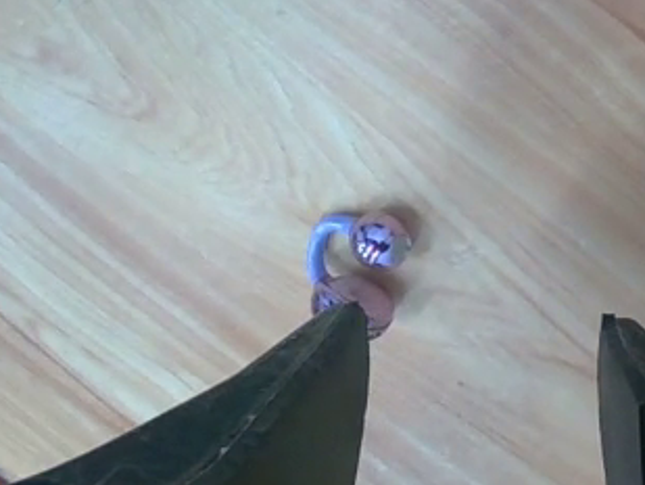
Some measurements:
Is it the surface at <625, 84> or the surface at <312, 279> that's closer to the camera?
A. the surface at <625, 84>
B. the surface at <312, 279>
A
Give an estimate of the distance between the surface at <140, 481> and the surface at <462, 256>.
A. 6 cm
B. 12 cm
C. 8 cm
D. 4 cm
B
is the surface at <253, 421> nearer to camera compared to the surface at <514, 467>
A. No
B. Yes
B
